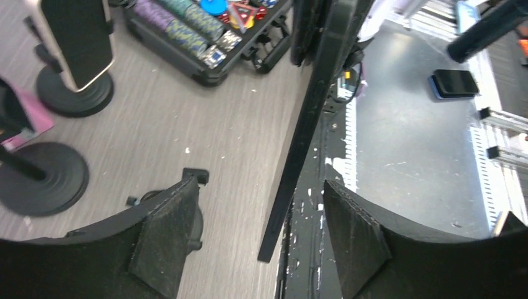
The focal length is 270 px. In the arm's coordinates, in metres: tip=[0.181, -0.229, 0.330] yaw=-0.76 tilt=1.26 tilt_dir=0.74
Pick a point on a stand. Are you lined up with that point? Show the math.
Stand: pixel (45, 172)
Where the gripper would land, going straight down: (215, 232)
Gap right in the image ~ -0.249 m
Gap up in the image ~ 0.073 m
Image right, in the arm's axes = (cos(yaw), sin(yaw)) = (cos(-0.76), sin(-0.76)) = (0.725, -0.689)
Image up, in the arm's axes = (-sin(yaw), cos(yaw)) = (0.689, 0.725)
Move = gap right * image right + gap up * image up = -0.249 * (0.725, -0.689) + 0.073 * (0.689, 0.725) = (-0.130, 0.224) m
Goal = tip + move = (0.181, -0.229) + (-0.130, 0.224) = (0.051, -0.005) m
Distance to move = sqrt((-0.130)**2 + 0.224**2) = 0.259 m
Lined up (within 0.02 m)? 0.259 >= 0.02, so no
